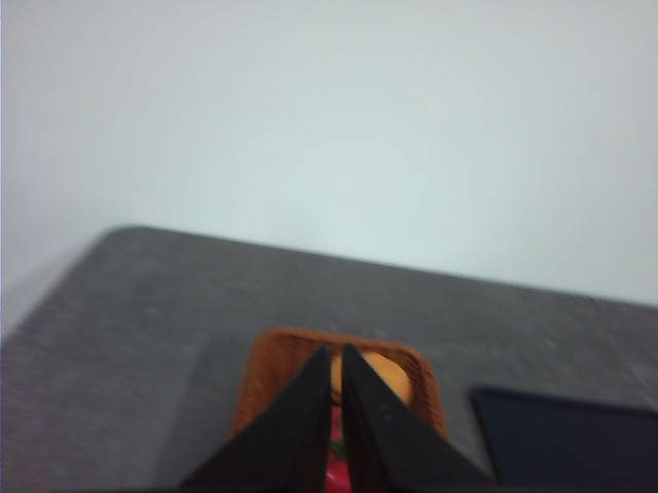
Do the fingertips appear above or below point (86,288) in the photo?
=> Below.
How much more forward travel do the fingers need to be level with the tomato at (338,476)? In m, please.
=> 0.175m.
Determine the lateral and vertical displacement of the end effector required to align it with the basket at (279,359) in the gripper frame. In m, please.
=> Left 0.064m; down 0.225m.
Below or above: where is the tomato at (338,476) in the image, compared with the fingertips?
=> Below.
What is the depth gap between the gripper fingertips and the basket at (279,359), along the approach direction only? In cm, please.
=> 33.3cm.
